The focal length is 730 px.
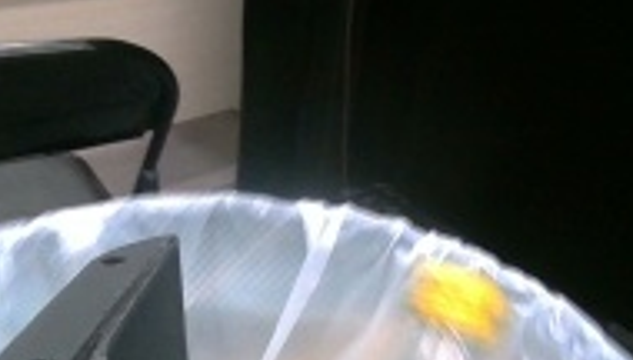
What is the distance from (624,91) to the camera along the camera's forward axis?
4.223ft

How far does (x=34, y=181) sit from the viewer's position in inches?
42.64

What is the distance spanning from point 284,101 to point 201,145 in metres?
0.44

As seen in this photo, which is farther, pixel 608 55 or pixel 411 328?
pixel 608 55

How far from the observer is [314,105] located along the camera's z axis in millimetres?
1636

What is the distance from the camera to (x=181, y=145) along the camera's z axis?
1.95 metres

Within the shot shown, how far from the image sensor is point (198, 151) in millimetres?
1933

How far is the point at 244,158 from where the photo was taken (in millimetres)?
1622

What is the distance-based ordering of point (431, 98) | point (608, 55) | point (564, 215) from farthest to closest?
point (431, 98), point (564, 215), point (608, 55)

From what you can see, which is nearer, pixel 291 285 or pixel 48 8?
pixel 291 285

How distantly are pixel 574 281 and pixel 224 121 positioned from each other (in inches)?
39.08

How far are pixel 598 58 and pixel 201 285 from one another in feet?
3.98

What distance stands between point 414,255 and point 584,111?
3.992 ft

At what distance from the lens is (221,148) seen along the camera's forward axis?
1.96 metres

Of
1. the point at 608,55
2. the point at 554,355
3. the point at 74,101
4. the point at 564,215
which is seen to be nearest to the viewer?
the point at 554,355

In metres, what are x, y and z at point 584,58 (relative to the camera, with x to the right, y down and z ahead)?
(0.493, -0.222, 1.326)

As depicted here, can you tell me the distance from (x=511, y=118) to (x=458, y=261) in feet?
4.26

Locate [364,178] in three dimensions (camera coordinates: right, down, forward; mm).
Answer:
(122, -2, 1811)

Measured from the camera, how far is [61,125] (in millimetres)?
905

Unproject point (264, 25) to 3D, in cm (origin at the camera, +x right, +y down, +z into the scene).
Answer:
(-10.2, -30.7, 148.2)

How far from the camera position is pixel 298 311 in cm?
26.0

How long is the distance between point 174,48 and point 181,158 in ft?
0.99

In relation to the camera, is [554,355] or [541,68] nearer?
[554,355]
